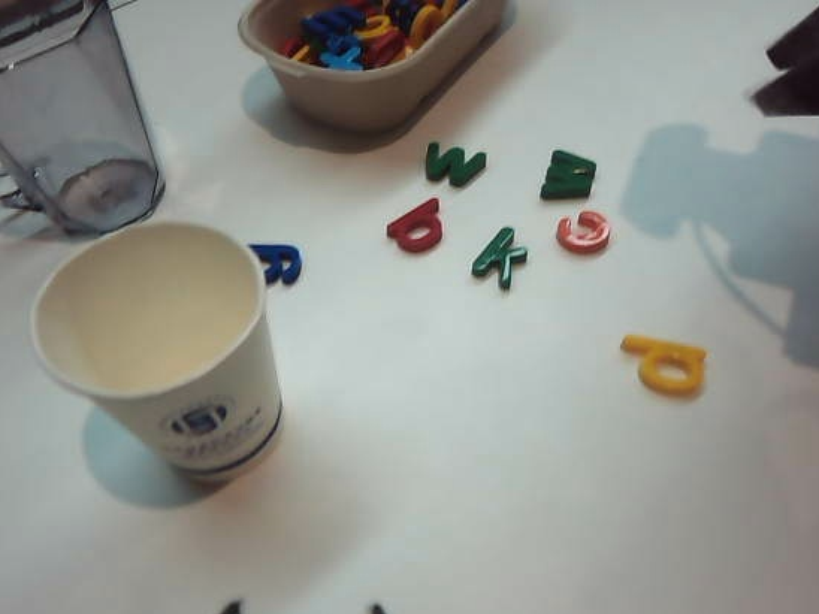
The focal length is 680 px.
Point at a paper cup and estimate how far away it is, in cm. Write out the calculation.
Location: (150, 324)
Opposite edges: (74, 257), (280, 407)
Apparent size = sqrt((280 - 74)^2 + (407 - 257)^2) = 255 px
Physical size ≈ 9.0 cm
Depth = focal length * physical size / apparent size = 680 * 9.0 / 255 = 24.0 cm
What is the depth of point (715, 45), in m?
0.40
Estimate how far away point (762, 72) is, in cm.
38.1
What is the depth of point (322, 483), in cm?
26.8
